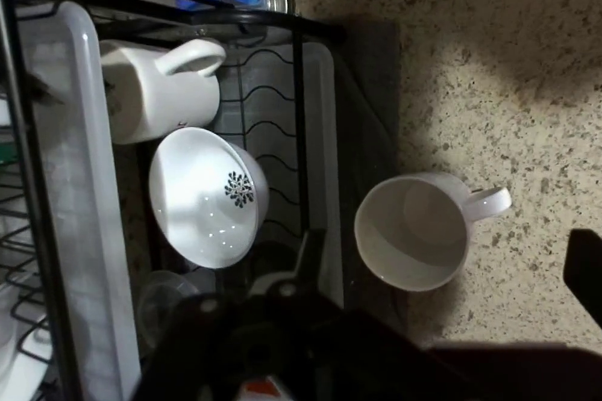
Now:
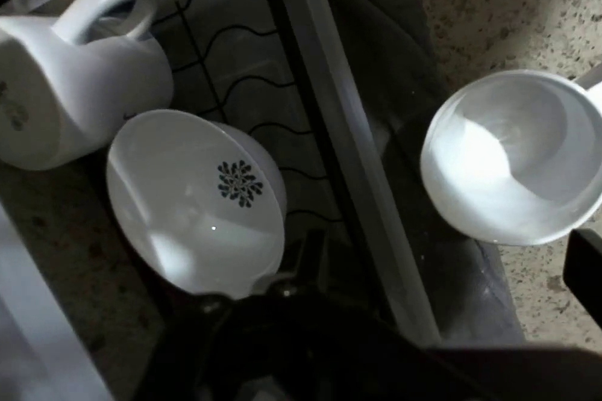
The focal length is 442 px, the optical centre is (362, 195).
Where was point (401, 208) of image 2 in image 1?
[348, 242]
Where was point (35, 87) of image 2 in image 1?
[132, 94]
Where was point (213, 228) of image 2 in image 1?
[211, 214]
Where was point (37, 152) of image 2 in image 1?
[117, 132]
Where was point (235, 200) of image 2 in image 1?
[233, 200]
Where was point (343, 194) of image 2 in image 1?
[305, 219]
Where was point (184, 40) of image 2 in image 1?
[234, 84]
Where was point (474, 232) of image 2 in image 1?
[378, 272]
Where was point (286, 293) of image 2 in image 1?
on the gripper
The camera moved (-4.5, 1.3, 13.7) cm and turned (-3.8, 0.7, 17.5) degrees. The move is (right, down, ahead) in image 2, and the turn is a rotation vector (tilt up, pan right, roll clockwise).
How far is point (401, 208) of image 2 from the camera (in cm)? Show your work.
Match in image 1: (348, 242)
Lens distortion: small
Without the rotation = (348, 242) rotated by (3.8, -0.7, -17.5) degrees = (353, 216)
Disparity in x = 353 - 401 = -48 px
Pixels from centre = 353 - 362 = -9 px
Depth = (focal length * move right - pixels from centre * move ahead) / disparity = (442 * (-4.5) - (-9) * 13.7) / (-48) = (-1989 - (-123.3)) / (-48) = -1865.7 / (-48) = 38.9 cm
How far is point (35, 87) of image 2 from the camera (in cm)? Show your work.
Match in image 1: (132, 94)
Lens distortion: small
Without the rotation = (132, 94) rotated by (3.8, -0.7, -17.5) degrees = (98, 139)
Disparity in x = 98 - 35 = 63 px
Pixels from centre = 98 - 362 = -264 px
Depth = (focal length * move right - pixels from centre * move ahead) / disparity = (442 * (-4.5) - (-264) * 13.7) / 63 = (-1989 - (-3616.8)) / 63 = 1627.8 / 63 = 25.8 cm
